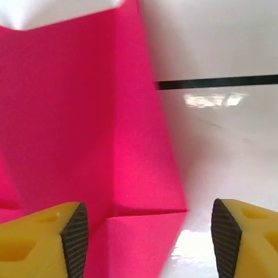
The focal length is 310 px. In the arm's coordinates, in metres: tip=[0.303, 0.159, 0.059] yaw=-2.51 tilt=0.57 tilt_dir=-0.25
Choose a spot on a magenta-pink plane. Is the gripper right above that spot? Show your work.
Magenta-pink plane: at (66, 139)
Going straight down, the gripper lands at: (190, 174)
Error right in the image: about -0.048 m
Error up in the image: about 0.019 m
Image right, in the arm's axes = (cos(yaw), sin(yaw)) = (cos(-2.51), sin(-2.51)) = (-0.807, -0.590)
Image up, in the arm's axes = (-sin(yaw), cos(yaw)) = (0.590, -0.807)
Move = error right * image right + error up * image up = -0.048 * (-0.807, -0.590) + 0.019 * (0.590, -0.807) = (0.050, 0.013) m
Target = tip + move = (0.303, 0.159) + (0.050, 0.013) = (0.353, 0.172) m
Length of the move = sqrt(0.050^2 + 0.013^2) = 0.052 m
Lined up (within 0.02 m)? 0.052 >= 0.02, so no
